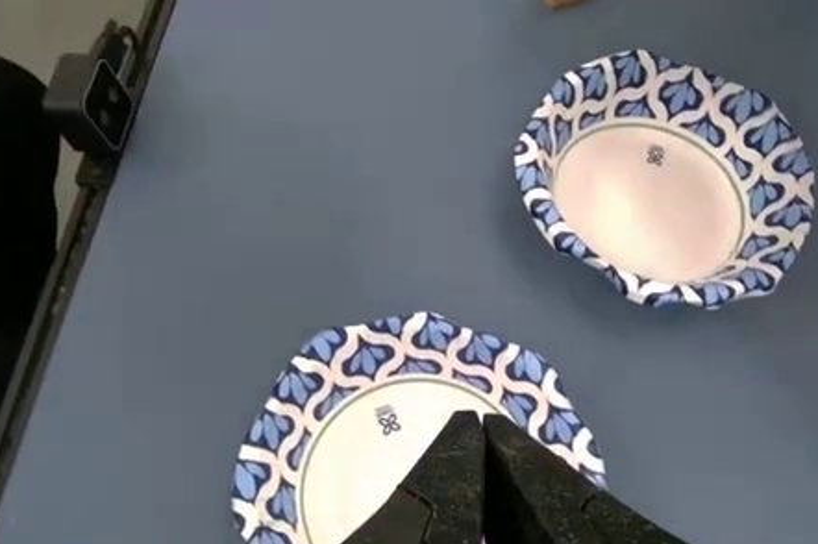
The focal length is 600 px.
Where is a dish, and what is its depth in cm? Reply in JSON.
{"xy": [663, 165], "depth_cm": 38.6}
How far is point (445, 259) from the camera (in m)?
0.374
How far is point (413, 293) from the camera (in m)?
0.364
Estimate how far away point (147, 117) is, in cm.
40.5
